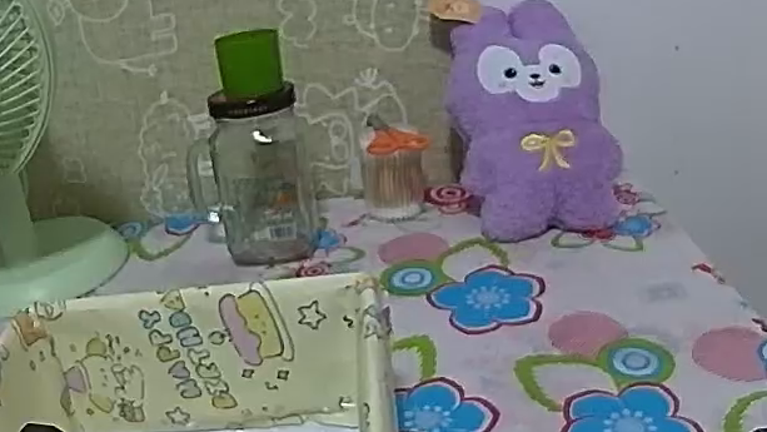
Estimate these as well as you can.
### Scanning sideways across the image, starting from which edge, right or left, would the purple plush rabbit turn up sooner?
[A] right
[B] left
[A] right

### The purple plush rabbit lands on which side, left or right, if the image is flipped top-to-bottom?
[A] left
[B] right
[B] right

